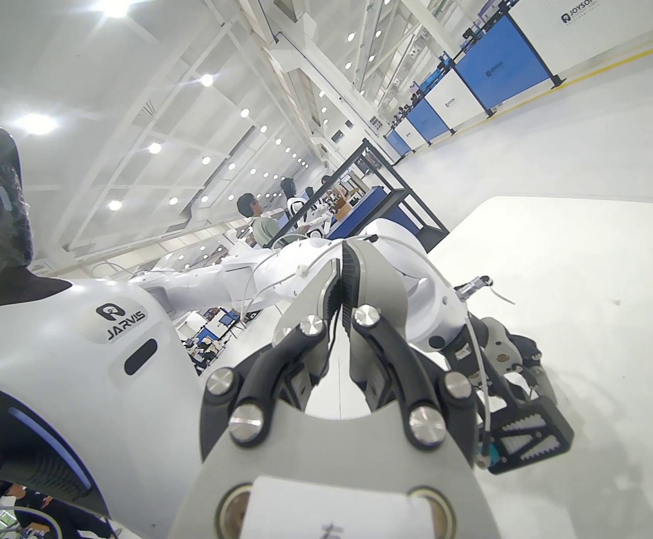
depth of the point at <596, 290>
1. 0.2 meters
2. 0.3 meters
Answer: 2
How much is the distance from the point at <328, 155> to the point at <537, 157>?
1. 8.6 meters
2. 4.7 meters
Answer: 2
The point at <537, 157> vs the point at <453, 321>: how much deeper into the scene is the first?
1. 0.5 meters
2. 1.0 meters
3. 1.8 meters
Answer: 3
